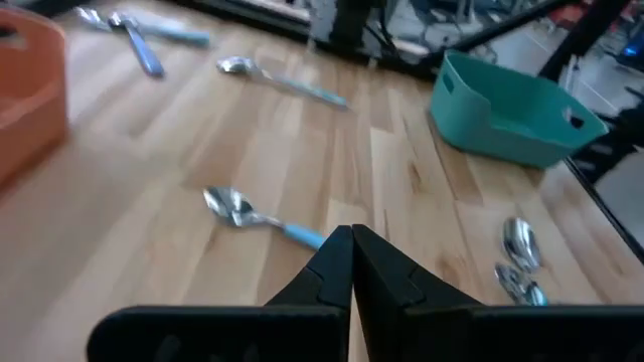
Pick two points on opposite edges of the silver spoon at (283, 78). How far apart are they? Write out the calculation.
Physical span ~ 16.5 cm
Edges: (220, 60), (339, 95)
Span in pixels = sqrt((339 - 220)**2 + (95 - 60)**2) = 124 px
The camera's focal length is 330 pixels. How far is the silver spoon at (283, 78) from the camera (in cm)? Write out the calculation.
Distance from the camera = focal length * physical span / span in pixels = 330 * 16.5 / 124 = 43.9 cm
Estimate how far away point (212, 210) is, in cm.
25.4
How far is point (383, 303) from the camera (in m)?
0.069
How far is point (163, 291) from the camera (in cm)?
20.3
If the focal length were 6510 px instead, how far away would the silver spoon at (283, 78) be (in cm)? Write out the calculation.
Distance from the camera = focal length * physical span / span in pixels = 6510 * 16.5 / 124 = 866.2 cm
